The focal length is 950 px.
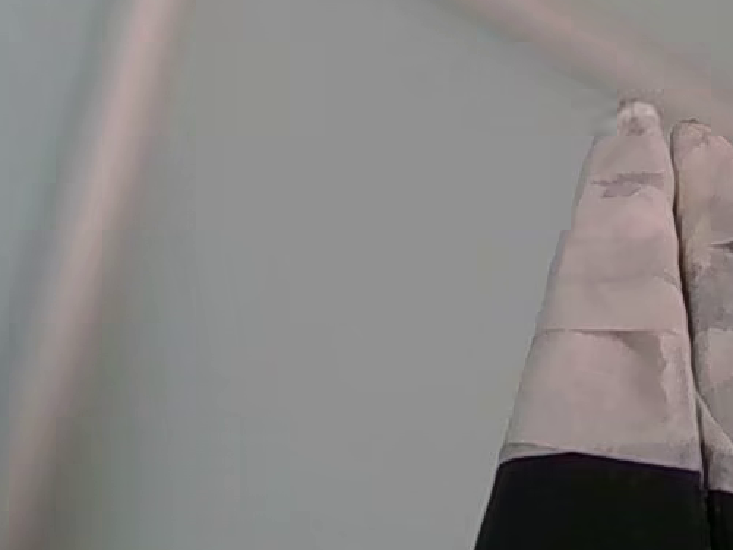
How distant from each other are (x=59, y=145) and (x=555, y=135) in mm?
217

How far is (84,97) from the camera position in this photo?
15.07 inches

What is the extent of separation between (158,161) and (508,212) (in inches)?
6.26

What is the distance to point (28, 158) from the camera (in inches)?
14.85

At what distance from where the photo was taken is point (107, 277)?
385 millimetres

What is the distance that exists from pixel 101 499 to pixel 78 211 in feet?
0.354

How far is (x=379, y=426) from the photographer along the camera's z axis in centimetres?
43.9

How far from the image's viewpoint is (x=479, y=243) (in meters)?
0.451

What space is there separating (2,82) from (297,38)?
11.2 centimetres

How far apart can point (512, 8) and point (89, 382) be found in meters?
0.247

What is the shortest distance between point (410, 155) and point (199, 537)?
0.180m

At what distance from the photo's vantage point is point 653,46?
476 millimetres

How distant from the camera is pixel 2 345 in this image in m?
0.375

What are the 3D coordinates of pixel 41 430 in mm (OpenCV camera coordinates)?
(-113, 55, 377)

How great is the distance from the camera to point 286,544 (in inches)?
16.63

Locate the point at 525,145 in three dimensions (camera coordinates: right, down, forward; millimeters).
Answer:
(77, -63, 449)

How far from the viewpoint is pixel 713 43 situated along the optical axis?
49.0 centimetres

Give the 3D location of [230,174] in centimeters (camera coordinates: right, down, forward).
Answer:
(-5.2, -4.1, 40.1)
